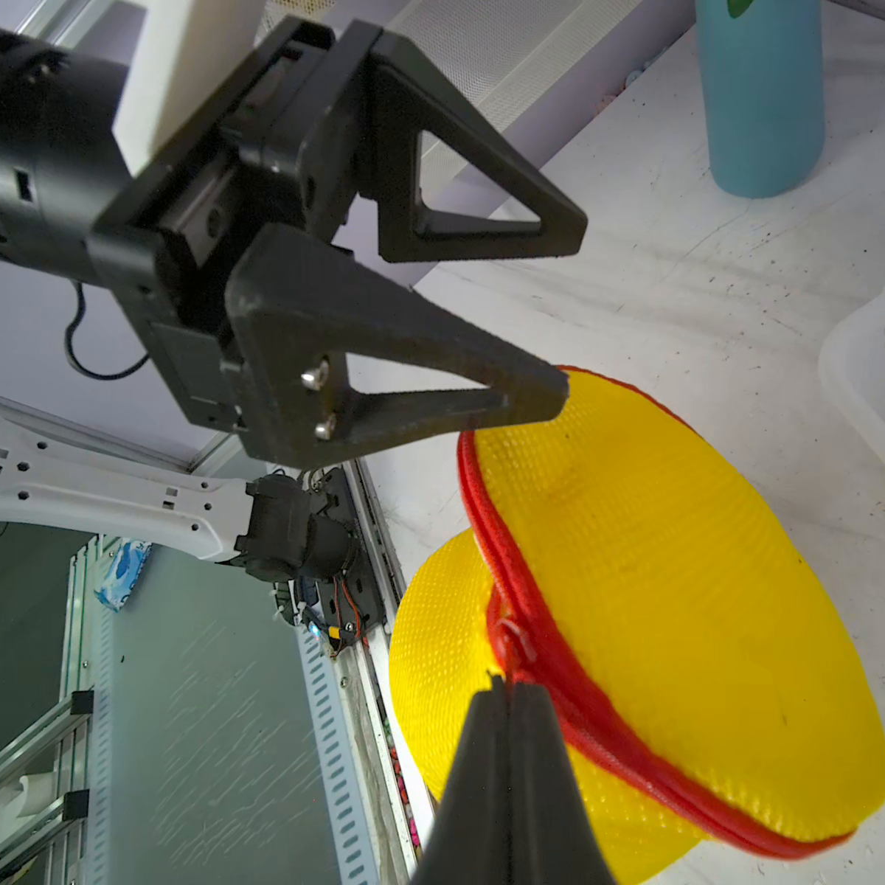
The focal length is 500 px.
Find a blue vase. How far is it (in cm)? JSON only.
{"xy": [761, 47], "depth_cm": 37.0}
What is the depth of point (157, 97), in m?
0.099
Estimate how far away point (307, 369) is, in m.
0.110
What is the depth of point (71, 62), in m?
0.123
